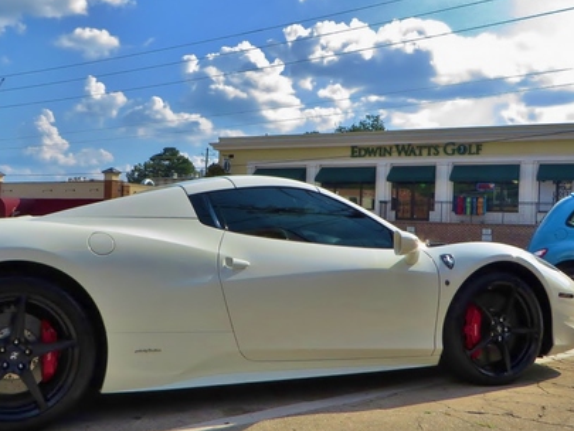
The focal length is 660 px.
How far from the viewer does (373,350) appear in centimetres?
413

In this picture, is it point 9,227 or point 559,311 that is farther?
point 559,311

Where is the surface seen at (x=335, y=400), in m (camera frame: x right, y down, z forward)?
(0.28, 1.10, 4.07)

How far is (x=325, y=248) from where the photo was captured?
160 inches

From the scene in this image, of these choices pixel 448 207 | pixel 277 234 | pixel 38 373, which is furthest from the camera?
pixel 448 207

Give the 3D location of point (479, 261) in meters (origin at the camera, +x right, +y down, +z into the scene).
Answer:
(1.25, 0.30, 4.49)

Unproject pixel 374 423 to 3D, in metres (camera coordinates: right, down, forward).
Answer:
(0.46, 1.10, 3.65)

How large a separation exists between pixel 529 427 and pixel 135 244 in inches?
90.6

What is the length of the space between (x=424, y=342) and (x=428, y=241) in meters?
0.77

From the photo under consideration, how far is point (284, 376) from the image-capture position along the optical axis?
388 centimetres

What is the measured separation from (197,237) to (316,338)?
91cm

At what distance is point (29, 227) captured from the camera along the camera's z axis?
11.4 feet

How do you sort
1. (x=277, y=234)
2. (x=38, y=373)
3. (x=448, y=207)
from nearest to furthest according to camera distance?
1. (x=38, y=373)
2. (x=277, y=234)
3. (x=448, y=207)

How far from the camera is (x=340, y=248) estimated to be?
4.12 meters

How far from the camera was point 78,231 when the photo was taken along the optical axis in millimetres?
3526

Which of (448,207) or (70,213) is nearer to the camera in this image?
(70,213)

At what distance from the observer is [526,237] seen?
30595mm

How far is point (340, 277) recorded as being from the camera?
4001mm

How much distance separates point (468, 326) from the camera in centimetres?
448

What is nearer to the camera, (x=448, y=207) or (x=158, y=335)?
(x=158, y=335)

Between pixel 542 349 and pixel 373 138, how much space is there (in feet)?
102

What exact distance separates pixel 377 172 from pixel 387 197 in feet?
4.68

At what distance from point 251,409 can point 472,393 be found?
142 centimetres
